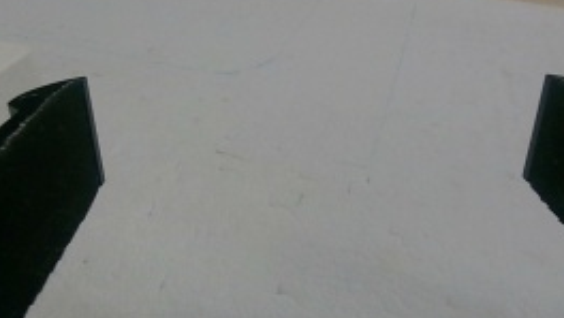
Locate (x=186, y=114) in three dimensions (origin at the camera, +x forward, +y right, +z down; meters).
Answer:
(0.230, -0.047, -0.023)

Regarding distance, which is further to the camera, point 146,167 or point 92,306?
point 146,167

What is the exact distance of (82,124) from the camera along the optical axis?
0.087 metres

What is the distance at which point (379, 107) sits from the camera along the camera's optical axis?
0.239m

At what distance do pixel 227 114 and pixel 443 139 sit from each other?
104 millimetres

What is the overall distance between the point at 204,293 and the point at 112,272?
32 mm

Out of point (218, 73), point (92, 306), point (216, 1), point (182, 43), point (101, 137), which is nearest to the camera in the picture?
point (92, 306)

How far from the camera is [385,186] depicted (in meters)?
0.192

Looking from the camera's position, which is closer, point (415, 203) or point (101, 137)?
point (415, 203)

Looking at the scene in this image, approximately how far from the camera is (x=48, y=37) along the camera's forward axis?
294 mm

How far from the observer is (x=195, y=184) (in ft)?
0.624

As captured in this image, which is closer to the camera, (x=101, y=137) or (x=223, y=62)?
(x=101, y=137)

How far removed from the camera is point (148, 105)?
235mm

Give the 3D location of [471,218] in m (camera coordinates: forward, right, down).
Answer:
(0.180, 0.072, 0.023)

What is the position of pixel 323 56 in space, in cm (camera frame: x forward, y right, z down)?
(28.1, 2.6, -6.3)

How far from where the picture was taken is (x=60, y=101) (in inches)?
3.11

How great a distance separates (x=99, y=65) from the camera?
10.51 inches

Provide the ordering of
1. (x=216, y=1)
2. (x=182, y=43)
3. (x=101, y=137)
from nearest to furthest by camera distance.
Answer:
(x=101, y=137) → (x=182, y=43) → (x=216, y=1)

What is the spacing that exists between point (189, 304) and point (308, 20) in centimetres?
23.2

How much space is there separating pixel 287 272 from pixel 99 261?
0.064m

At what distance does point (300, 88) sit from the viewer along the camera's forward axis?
0.251 m

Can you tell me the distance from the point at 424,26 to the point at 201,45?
156mm

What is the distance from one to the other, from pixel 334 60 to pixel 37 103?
0.720ft
